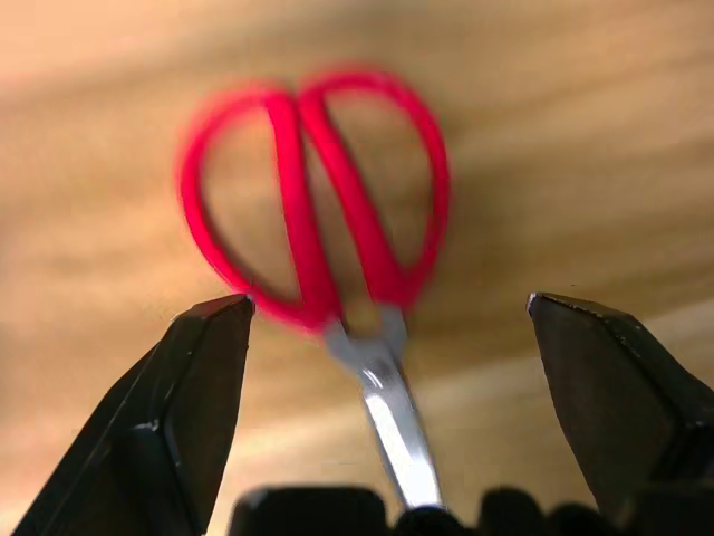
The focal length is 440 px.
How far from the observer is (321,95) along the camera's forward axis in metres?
0.160

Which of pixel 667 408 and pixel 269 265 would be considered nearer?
pixel 667 408

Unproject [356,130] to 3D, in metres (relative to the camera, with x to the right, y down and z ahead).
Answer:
(0.000, -0.051, 0.160)

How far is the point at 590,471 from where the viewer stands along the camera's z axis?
0.079m

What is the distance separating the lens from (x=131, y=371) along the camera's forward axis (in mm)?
68

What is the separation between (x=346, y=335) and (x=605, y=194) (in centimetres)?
10.5

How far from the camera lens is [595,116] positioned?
0.527 ft

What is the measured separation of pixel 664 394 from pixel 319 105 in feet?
0.444

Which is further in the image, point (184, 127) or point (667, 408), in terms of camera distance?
point (184, 127)

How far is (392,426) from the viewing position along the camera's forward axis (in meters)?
0.139

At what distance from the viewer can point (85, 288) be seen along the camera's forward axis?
149 millimetres

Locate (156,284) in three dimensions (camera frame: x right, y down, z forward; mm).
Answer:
(-68, 5, 150)

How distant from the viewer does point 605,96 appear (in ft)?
0.532

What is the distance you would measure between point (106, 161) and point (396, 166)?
4.10 inches

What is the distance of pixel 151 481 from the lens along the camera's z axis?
0.204ft

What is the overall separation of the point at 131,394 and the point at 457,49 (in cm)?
16.1

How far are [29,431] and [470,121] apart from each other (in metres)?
0.184

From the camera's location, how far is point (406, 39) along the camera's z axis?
167mm

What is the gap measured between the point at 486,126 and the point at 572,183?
0.037 meters

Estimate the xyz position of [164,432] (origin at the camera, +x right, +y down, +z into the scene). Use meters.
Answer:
(-0.027, 0.023, 0.061)

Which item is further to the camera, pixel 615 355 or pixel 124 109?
pixel 124 109
